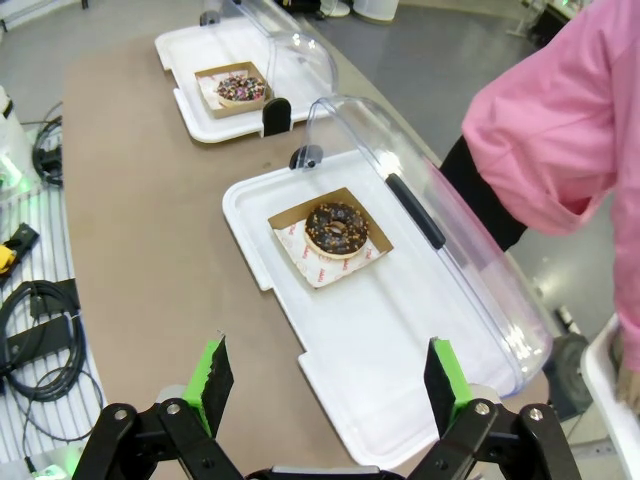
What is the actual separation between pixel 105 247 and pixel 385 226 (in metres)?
0.442

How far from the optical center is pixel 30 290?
21.19 inches

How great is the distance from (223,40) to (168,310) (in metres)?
0.691

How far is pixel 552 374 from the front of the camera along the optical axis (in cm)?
104.7

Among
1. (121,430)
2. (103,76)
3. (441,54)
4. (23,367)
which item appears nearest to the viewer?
(121,430)

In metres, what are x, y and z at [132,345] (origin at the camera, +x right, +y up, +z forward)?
(-0.249, -0.130, 0.423)

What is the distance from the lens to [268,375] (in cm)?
43.8

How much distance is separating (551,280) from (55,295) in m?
2.218

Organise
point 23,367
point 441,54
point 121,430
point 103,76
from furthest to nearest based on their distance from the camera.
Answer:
point 441,54, point 103,76, point 23,367, point 121,430

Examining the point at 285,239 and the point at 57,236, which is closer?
the point at 285,239

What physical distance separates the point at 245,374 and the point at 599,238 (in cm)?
268.1

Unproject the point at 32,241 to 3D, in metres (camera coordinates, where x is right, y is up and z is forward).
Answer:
(-0.617, 0.013, 0.600)

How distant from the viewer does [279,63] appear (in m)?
0.538

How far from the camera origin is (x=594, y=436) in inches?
50.95

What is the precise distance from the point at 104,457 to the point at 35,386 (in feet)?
2.112

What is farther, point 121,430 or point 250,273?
point 250,273

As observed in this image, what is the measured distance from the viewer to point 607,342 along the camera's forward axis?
1.806 ft

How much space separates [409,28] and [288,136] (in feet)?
10.314

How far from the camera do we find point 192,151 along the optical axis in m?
0.599

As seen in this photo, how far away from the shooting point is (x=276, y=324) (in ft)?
1.553

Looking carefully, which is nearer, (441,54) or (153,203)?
(153,203)

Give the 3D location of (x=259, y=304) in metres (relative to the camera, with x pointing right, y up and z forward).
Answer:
(-0.083, -0.078, 0.484)

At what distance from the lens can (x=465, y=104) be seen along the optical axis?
245.1cm
